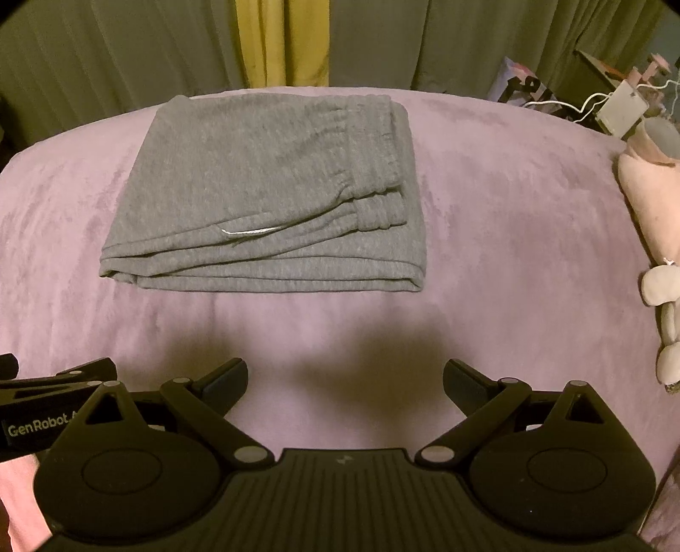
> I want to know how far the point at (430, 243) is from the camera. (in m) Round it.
0.35m.
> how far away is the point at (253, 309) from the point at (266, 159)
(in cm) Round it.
Straight line: 17cm.
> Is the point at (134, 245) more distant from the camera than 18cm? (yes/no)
Yes.
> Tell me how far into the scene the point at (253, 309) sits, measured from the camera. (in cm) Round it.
Its depth is about 32cm.
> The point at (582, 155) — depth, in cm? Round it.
44cm from the camera.
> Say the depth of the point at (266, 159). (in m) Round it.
About 0.33m from the camera.
